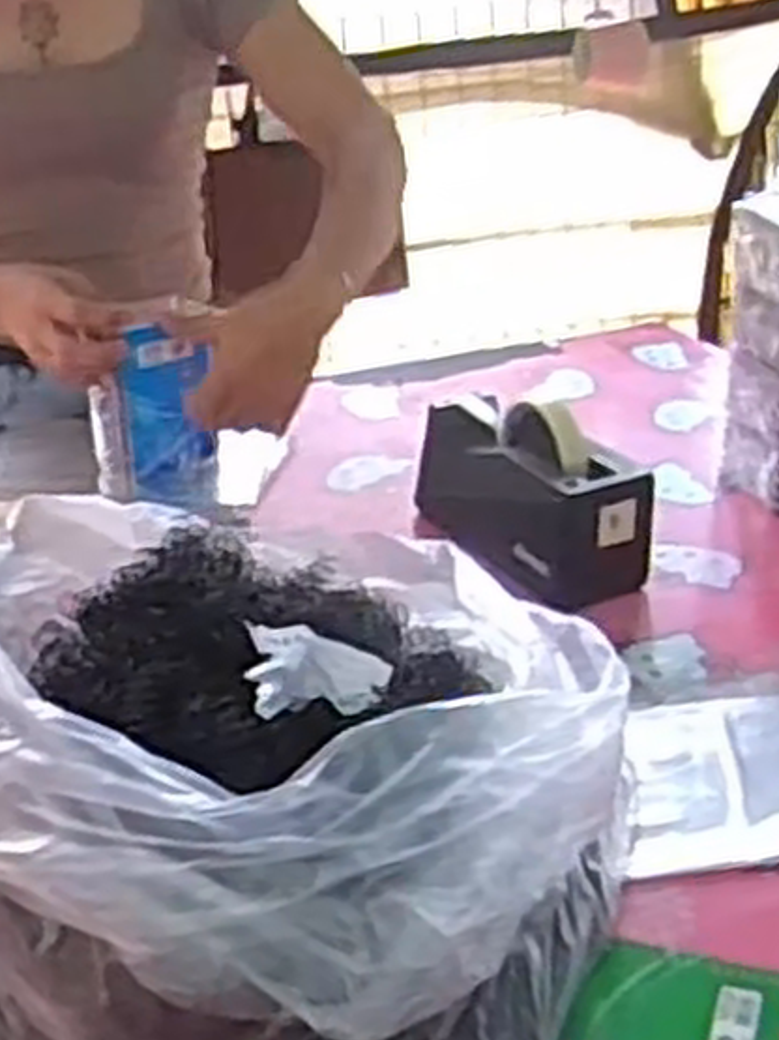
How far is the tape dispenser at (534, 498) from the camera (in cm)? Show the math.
Edges: (413, 502), (655, 502)
Actual size ≈ 17.6 cm
Size in the image = 655 - 413 = 242 px
Focal length ≈ 1470 px
Distance = focal length * actual size / size in the image = 1470 * 17.6 / 242 = 106.9 cm
